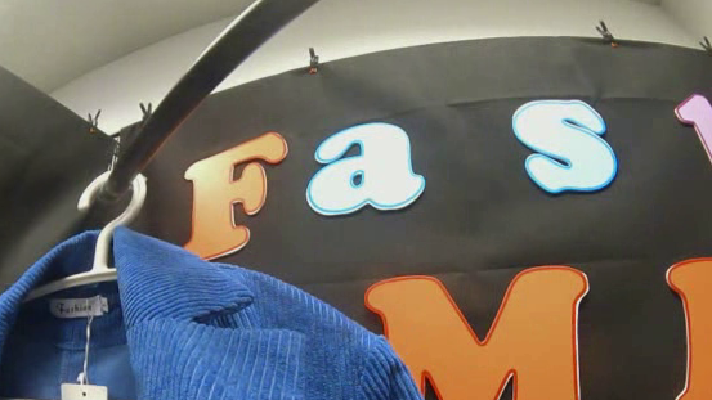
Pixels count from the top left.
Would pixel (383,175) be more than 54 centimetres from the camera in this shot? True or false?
True

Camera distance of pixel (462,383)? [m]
0.554

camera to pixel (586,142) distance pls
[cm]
71.5

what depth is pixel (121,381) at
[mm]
227

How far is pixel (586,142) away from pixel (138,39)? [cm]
220.7

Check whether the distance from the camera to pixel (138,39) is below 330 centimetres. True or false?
True

